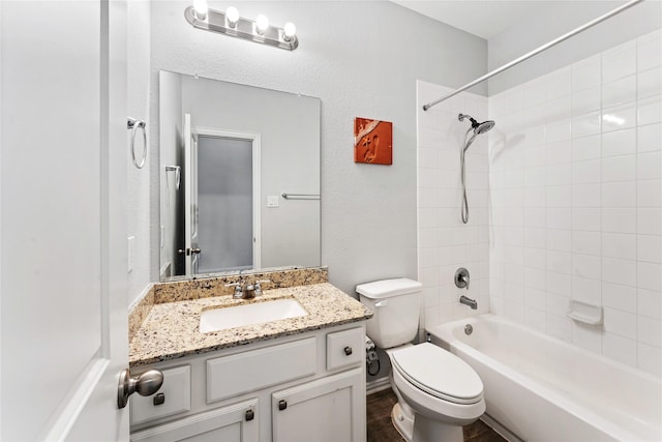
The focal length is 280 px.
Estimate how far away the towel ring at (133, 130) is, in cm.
100.6
